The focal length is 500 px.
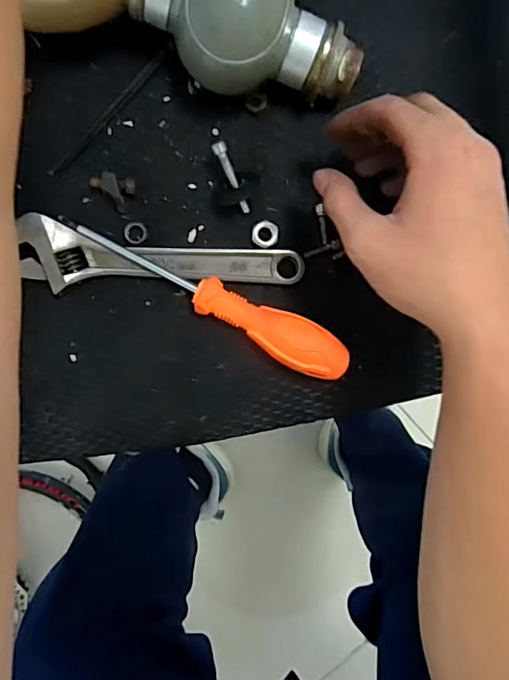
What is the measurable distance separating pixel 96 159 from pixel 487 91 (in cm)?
25.4

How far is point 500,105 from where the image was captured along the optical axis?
12.60 inches

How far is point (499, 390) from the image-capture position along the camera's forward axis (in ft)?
0.73

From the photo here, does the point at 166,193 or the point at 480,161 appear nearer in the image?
the point at 480,161

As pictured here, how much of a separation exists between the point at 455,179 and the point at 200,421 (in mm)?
219

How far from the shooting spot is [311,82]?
296 mm

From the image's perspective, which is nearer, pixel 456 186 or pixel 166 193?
pixel 456 186

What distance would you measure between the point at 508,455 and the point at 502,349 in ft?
0.16

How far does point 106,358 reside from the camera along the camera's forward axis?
0.34 meters

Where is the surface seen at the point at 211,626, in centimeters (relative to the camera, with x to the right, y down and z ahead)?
(-7.4, 49.5, 86.3)

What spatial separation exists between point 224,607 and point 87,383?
2.250 ft

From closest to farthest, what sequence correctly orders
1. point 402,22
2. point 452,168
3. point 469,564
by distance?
point 452,168
point 469,564
point 402,22

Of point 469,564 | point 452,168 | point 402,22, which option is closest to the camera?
point 452,168

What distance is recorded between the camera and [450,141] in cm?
22.2

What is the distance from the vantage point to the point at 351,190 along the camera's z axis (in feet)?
0.86

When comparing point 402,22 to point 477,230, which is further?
point 402,22

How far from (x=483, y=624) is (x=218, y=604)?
73.0 centimetres

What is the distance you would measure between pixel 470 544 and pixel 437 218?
15.7 cm

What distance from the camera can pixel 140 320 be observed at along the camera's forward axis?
33.5 cm

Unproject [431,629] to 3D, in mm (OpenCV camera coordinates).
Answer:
(93, 152, 262)

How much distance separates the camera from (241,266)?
32.9 centimetres

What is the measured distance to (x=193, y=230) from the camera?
330mm

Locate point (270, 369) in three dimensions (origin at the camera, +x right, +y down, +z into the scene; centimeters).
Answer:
(1.1, 2.0, 33.9)
